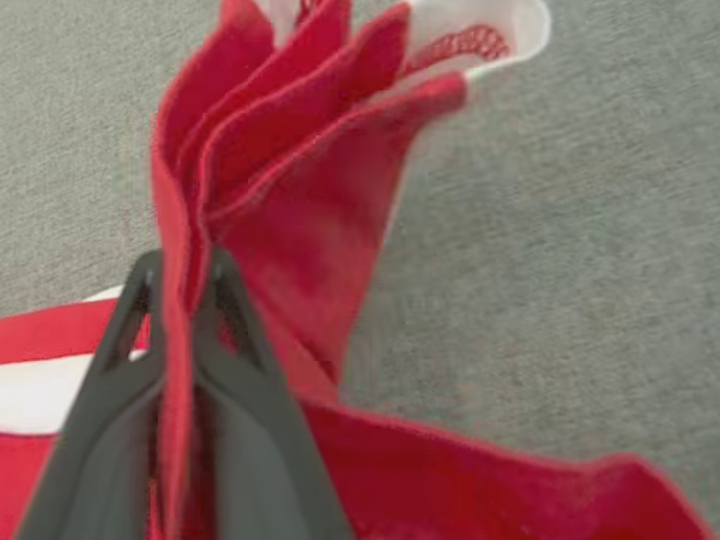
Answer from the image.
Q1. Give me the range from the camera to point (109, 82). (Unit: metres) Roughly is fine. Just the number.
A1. 0.23

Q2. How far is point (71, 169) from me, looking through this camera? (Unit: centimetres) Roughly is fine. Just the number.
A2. 21

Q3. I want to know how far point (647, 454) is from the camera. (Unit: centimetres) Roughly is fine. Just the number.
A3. 15

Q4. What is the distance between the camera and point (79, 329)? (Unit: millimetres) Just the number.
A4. 181

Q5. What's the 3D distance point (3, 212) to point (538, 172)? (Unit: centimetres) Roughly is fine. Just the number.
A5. 16

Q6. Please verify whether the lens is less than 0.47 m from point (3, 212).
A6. yes

